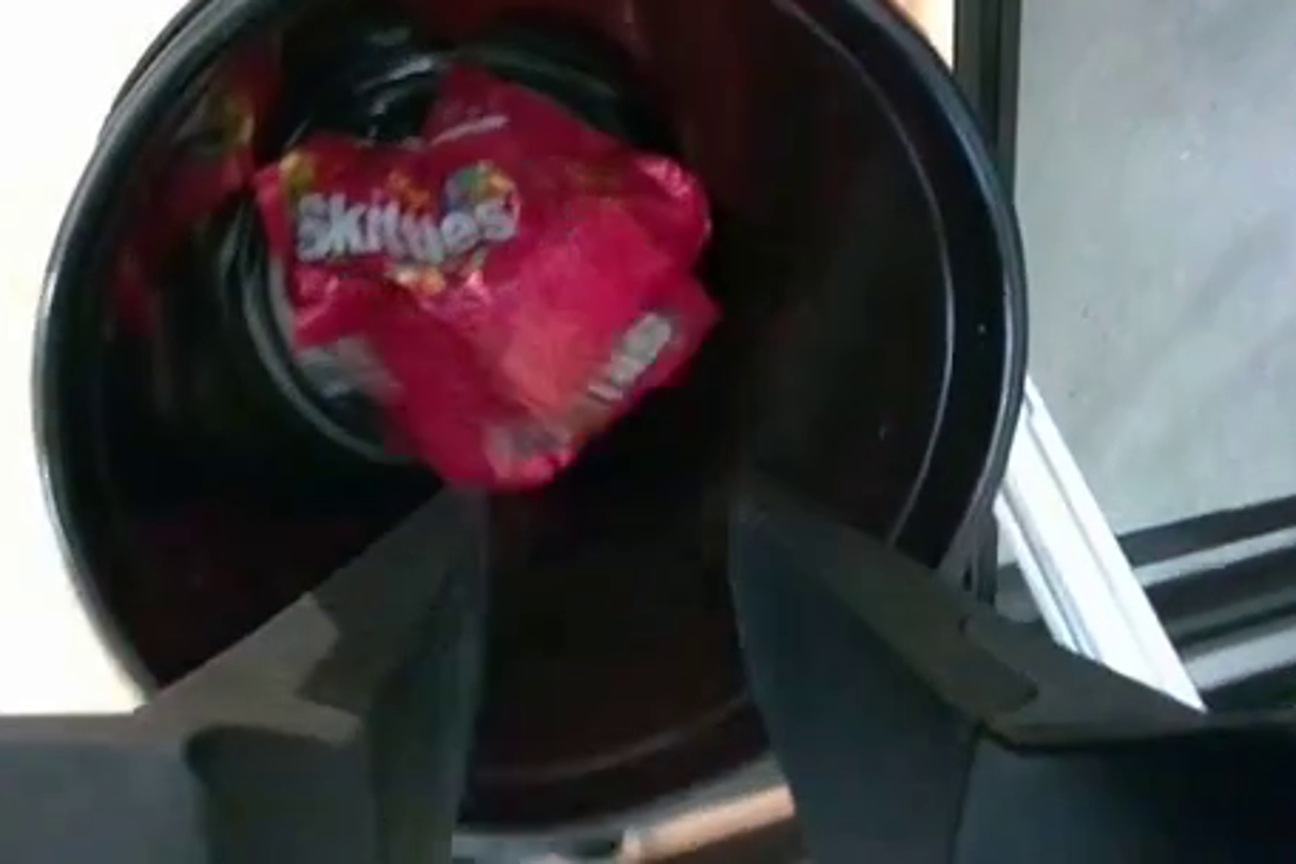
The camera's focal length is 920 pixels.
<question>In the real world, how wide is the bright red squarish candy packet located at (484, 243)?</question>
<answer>around 0.083 m</answer>
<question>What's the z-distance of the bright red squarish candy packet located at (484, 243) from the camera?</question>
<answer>around 0.202 m</answer>
